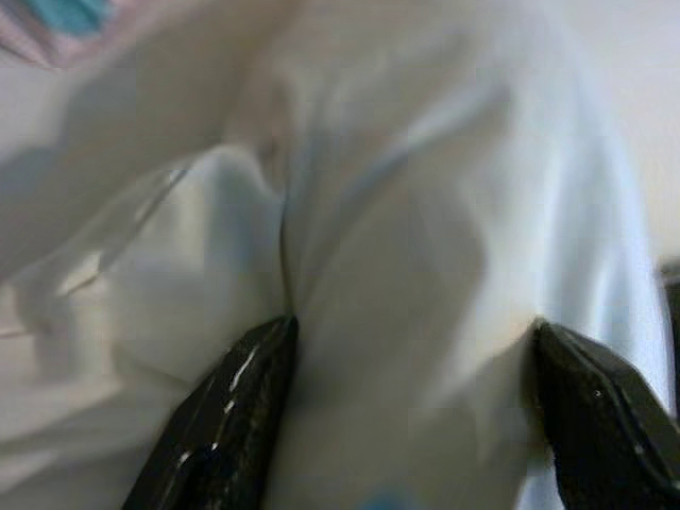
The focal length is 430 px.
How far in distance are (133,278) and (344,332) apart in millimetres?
54

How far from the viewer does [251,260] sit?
0.125m

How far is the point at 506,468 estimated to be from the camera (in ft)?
0.300

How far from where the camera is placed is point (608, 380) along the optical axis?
0.078 metres

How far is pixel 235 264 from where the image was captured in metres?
0.122

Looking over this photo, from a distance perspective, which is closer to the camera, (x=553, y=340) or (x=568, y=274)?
(x=553, y=340)

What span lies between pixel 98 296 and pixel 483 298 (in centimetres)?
9.1

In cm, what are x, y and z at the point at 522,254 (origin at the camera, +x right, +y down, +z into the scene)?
(4.4, 0.0, 10.5)

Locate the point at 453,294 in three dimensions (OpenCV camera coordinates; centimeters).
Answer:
(2.6, 0.9, 10.1)

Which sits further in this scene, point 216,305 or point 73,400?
point 216,305

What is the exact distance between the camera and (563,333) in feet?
0.306

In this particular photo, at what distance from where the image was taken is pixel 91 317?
10.0 centimetres

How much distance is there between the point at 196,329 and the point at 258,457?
0.037 m

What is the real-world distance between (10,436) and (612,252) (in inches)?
5.76

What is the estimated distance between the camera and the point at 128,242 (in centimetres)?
10.6

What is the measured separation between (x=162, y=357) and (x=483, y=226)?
0.265 ft

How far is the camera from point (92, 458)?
0.272ft

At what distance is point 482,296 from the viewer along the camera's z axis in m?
0.098

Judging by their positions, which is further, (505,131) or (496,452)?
(505,131)

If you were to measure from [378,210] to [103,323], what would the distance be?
0.243 feet

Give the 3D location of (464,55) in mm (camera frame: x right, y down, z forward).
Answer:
(36, -60, 129)
